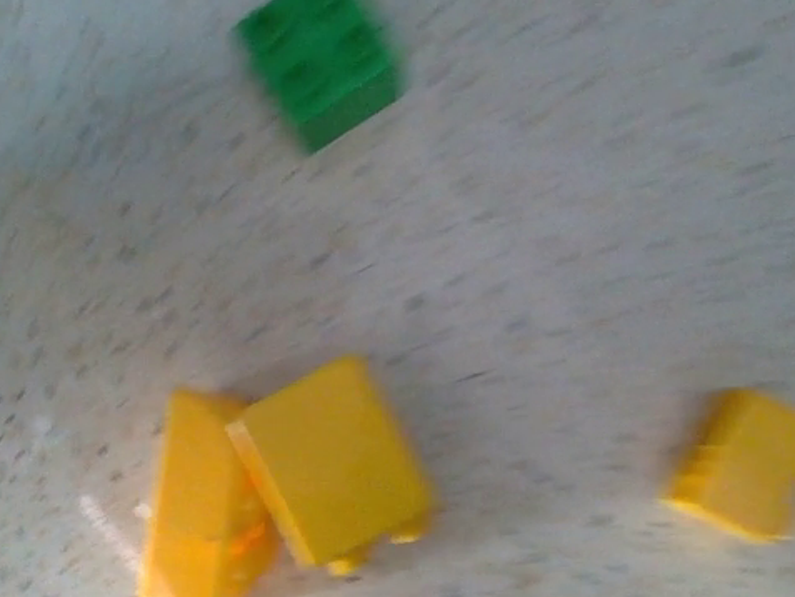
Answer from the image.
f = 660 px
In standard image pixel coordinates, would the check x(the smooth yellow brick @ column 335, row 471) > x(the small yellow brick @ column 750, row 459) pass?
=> no
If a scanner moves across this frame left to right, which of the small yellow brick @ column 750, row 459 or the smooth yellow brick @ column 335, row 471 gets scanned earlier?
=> the smooth yellow brick
